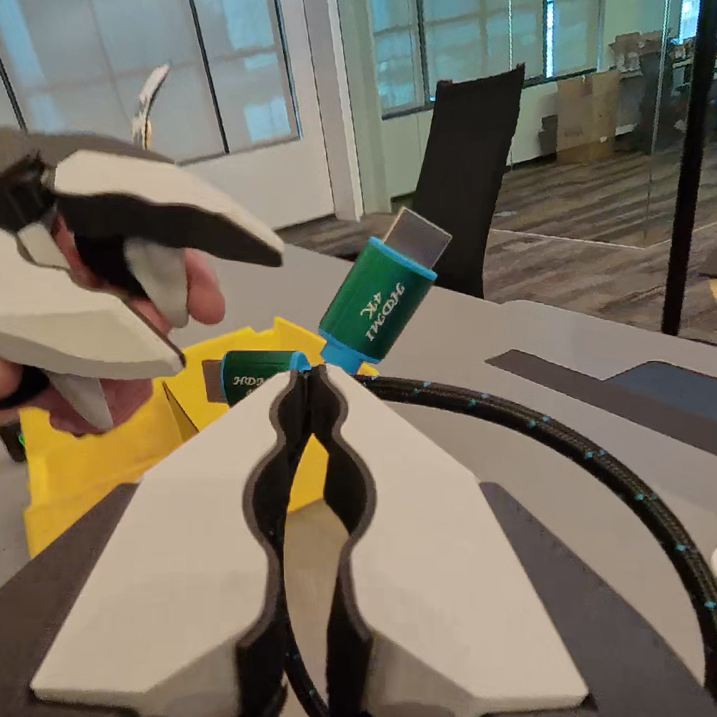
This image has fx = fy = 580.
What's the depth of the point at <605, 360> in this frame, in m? 0.671 m.
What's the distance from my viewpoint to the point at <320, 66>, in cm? 524.2 cm.
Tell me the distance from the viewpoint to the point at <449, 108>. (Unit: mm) 1458 mm.
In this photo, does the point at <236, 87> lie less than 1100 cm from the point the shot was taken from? Yes.
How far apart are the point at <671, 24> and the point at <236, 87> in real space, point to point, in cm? 317.6 cm.
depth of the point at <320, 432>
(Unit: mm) 129 mm.
